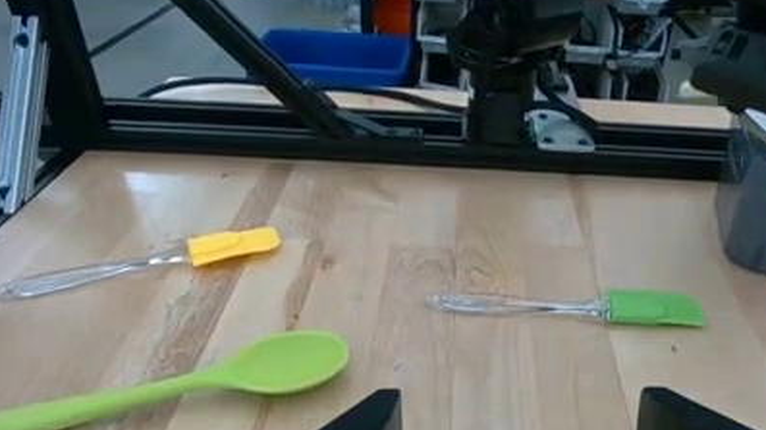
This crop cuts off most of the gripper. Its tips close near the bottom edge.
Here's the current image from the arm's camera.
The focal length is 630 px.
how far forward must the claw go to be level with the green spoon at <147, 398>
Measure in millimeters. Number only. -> 178
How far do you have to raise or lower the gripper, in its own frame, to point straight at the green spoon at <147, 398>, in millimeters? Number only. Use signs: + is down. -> 95
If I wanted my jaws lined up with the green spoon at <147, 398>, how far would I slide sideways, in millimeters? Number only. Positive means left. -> 166
